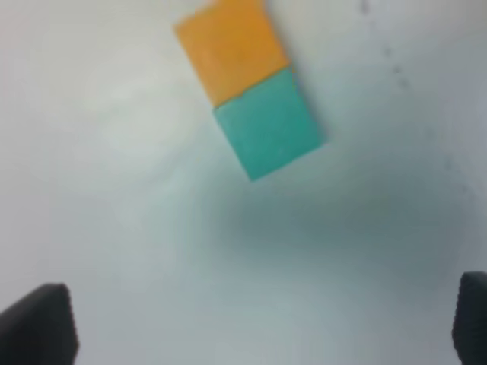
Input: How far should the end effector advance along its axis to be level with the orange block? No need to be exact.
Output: 15 centimetres
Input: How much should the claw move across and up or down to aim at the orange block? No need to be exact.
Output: Left 1 centimetre, up 5 centimetres
